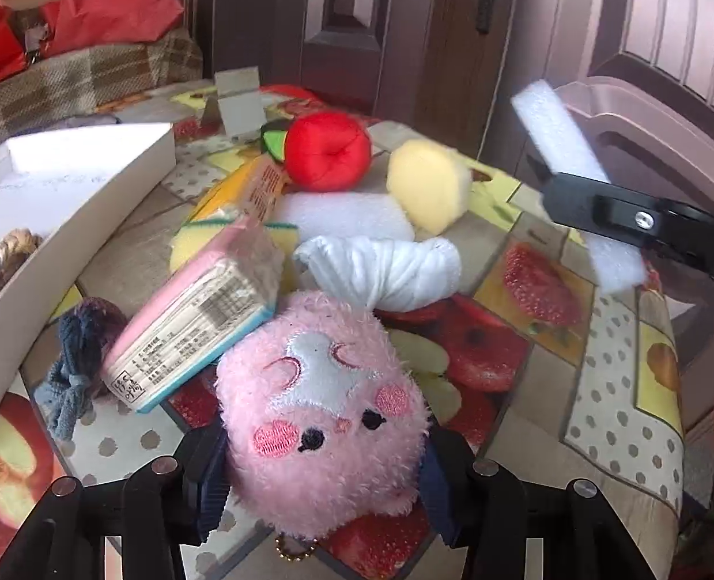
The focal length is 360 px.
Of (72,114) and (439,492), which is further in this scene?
(72,114)

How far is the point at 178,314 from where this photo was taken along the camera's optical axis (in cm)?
9.4

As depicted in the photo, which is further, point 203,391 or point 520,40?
point 520,40

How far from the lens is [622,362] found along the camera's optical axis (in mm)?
189

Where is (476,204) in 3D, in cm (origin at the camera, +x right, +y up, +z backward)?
(10.8, 7.8, -30.2)

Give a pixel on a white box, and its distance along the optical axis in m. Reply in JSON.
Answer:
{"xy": [40, 261], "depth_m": 0.124}

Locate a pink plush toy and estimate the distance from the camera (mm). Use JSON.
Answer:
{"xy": [322, 399], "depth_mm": 86}

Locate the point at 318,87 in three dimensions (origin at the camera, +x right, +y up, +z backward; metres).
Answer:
(-0.079, 0.479, -0.735)

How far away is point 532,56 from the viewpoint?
0.45 meters

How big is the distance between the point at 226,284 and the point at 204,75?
2.671 feet

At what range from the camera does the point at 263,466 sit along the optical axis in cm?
7.8

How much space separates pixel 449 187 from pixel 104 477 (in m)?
0.24

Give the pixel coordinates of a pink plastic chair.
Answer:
[645,134]

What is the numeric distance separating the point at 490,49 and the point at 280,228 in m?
0.45

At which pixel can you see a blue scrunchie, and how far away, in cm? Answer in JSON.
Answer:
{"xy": [77, 359], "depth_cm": 8.4}

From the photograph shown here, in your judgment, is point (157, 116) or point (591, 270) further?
point (157, 116)

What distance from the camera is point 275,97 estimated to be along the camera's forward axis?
47.5cm

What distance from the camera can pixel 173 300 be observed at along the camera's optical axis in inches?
3.67

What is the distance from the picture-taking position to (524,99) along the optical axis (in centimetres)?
11.8

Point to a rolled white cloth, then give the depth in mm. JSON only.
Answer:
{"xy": [385, 269], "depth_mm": 159}

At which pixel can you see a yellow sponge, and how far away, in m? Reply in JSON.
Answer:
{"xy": [429, 186], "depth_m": 0.229}

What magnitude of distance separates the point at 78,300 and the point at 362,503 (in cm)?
18.4

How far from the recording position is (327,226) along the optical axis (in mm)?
204
